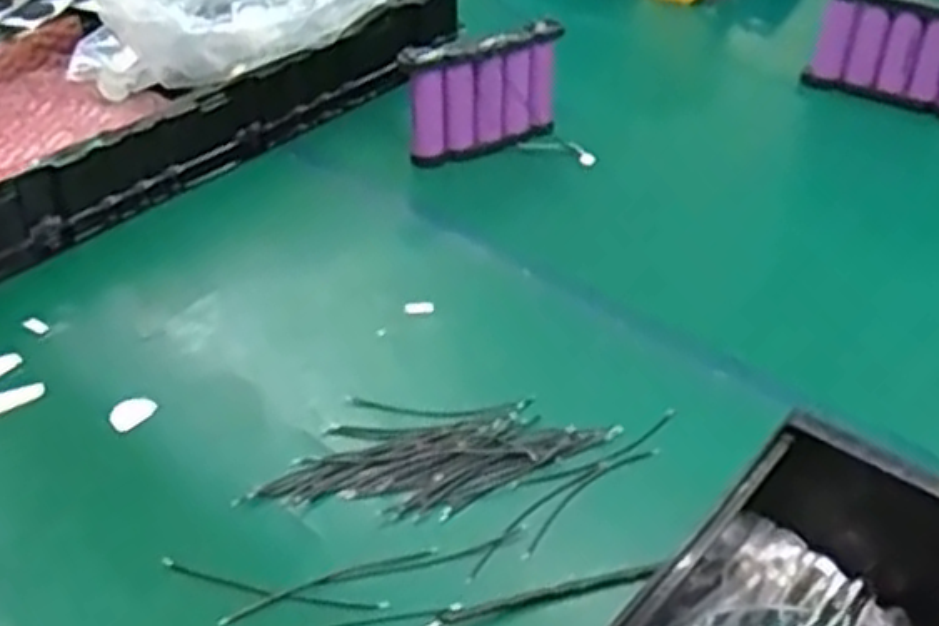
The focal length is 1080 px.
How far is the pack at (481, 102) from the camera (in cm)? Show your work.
Opposite edges: (400, 66), (562, 31)
True size ≈ 11.2 cm
Apparent size = sqrt((562 - 400)^2 + (66 - 31)^2) = 166 px
Depth = focal length * true size / apparent size = 1080 * 11.2 / 166 = 72.9 cm
